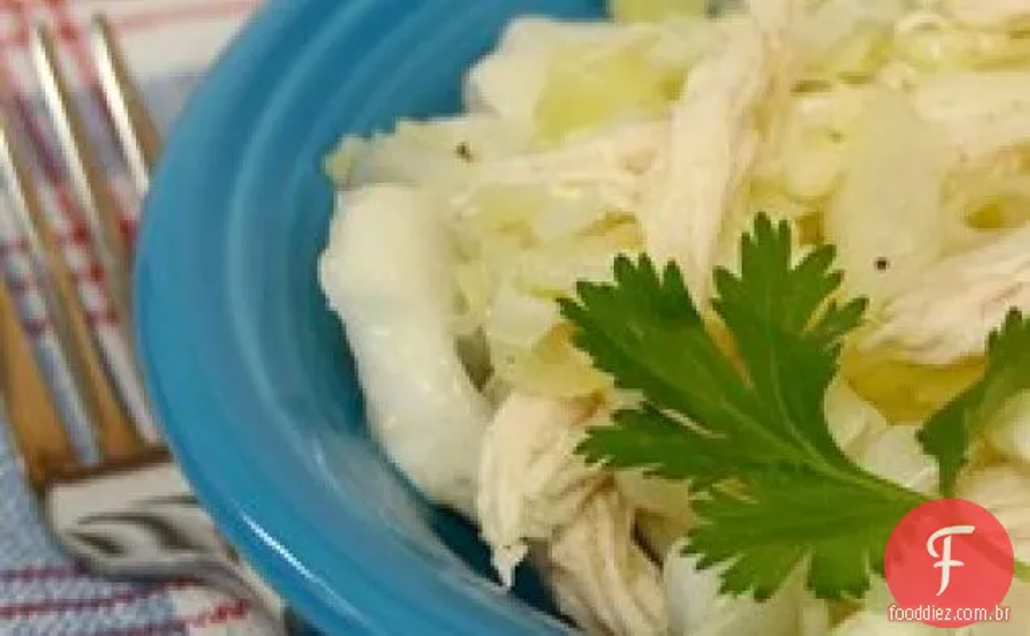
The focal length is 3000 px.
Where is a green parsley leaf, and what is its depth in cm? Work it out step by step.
Position in the image: (744, 413)
Endpoints: (646, 258), (847, 594)
Span in the image = √((847 − 646)² + (594 − 258)²) = 392 px
Physical span ≈ 4.3 cm
Depth = focal length × physical span ÷ span in the image = 3000 × 4.3 ÷ 392 = 32.9 cm
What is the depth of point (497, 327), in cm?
35.6
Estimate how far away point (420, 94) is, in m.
0.42
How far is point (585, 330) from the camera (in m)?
0.34
